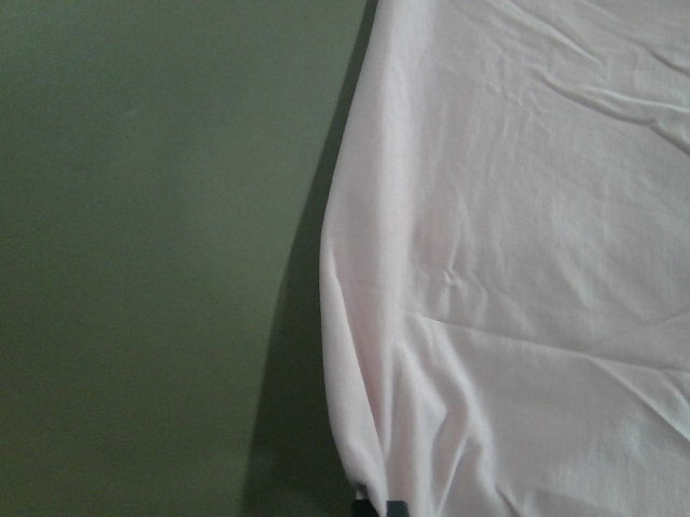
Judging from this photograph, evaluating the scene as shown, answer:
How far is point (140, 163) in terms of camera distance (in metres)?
0.214

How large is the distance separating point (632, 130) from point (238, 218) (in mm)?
188

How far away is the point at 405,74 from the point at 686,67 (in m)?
0.143

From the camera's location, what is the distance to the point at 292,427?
19.8 cm

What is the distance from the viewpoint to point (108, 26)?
0.740 ft

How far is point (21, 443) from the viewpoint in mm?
189

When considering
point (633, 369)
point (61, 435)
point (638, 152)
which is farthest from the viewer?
point (638, 152)

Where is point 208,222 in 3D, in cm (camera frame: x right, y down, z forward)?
(-5.8, -1.6, 21.1)

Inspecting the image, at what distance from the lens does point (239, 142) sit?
0.719ft

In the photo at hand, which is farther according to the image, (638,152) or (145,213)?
(638,152)

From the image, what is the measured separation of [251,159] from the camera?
0.218m

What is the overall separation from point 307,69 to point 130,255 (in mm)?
113

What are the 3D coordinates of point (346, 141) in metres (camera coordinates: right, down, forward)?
(0.000, -0.053, 0.223)

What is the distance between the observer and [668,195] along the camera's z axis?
23.3 cm

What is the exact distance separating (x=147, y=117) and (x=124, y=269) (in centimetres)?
6.7

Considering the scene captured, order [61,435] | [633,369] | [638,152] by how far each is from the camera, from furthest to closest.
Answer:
1. [638,152]
2. [633,369]
3. [61,435]

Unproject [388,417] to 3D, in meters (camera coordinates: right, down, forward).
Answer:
(0.016, 0.058, 0.186)

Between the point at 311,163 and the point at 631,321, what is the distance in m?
0.156

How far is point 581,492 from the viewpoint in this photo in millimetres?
201

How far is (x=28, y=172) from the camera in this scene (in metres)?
0.209

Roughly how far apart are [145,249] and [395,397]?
117 millimetres

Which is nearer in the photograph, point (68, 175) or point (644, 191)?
point (68, 175)

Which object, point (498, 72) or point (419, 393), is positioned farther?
point (498, 72)
